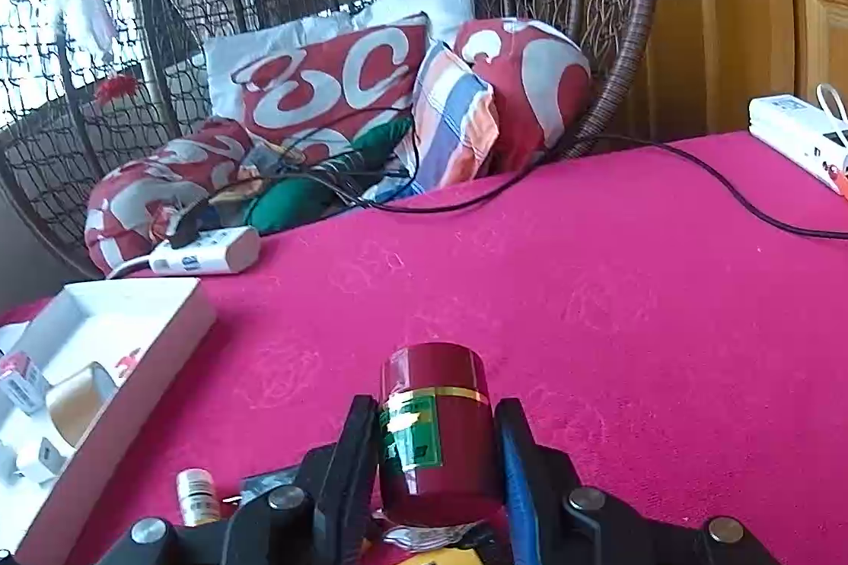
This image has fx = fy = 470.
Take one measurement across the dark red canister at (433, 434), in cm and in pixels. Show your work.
Physical span ≈ 2.5 cm
Opposite edges: (383, 434), (494, 434)
Span in pixels = 494 − 383 = 111 px
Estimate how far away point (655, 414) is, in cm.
19.8
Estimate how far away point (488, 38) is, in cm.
43.7
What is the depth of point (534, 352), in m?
0.25
